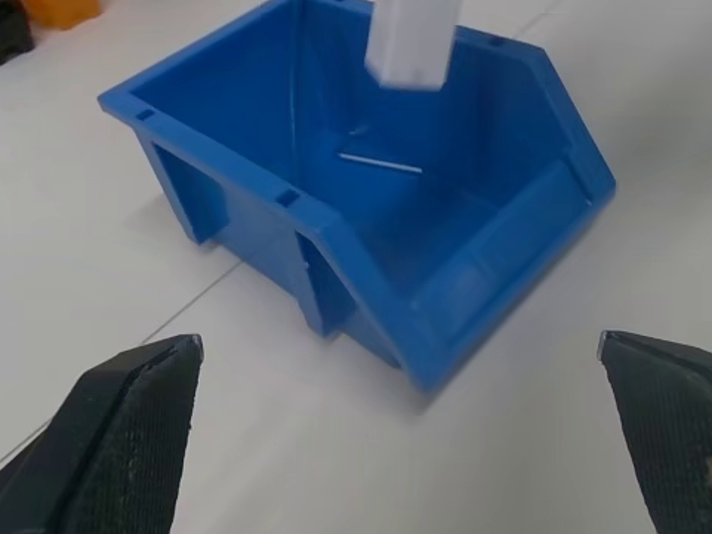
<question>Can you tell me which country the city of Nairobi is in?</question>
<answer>Kenya</answer>
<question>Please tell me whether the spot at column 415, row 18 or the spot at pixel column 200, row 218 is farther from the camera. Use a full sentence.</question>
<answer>Between the spot at pixel column 200, row 218 and the spot at column 415, row 18, the one that lies farther from the camera is the spot at pixel column 200, row 218.</answer>
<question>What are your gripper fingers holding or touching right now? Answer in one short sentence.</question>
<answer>My gripper fingers are open and don't appear to be holding or touching anything.</answer>
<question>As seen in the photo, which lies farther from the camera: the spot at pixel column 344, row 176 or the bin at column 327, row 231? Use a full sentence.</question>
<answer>Of the spot at pixel column 344, row 176 and the bin at column 327, row 231, the one with the larger depth is the spot at pixel column 344, row 176.</answer>
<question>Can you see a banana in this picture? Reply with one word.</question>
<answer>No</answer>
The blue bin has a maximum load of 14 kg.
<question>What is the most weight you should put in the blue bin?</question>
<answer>14 kg</answer>
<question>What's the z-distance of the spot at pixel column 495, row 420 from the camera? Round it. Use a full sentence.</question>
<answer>In camera coordinates, the spot at pixel column 495, row 420 has a depth of 8 inches.</answer>
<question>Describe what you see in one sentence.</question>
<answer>An open blue plastic bin sits on a pale surface, with a blurry white block-like object above it and two dark gripper fingers at the lower edges.</answer>
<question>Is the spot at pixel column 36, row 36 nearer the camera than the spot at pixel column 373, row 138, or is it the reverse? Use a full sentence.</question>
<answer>From the camera's viewpoint, the closer of the spot at pixel column 36, row 36 and the spot at pixel column 373, row 138 is the spot at pixel column 373, row 138.</answer>
